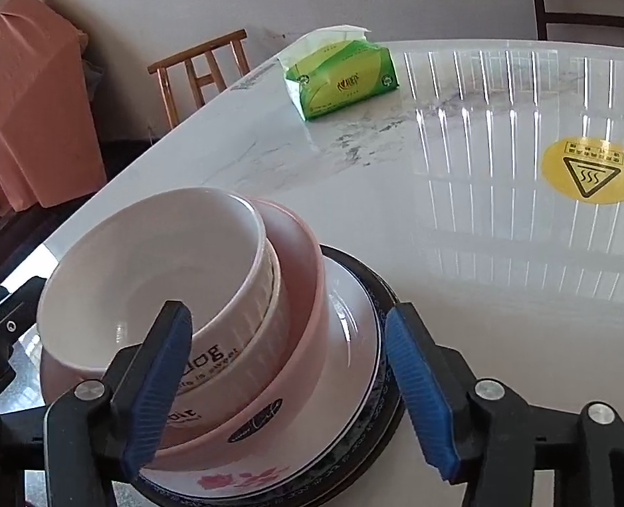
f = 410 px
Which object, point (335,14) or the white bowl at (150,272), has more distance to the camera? That's point (335,14).
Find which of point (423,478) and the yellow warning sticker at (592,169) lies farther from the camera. The yellow warning sticker at (592,169) lies farther out.
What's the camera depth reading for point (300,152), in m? Maybe 0.460 m.
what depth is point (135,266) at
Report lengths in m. About 0.206 m from the camera.
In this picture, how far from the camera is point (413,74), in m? It's about 0.525 m away.
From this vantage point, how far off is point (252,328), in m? Close to 0.149 m.
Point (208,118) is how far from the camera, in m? 0.628 m or so.
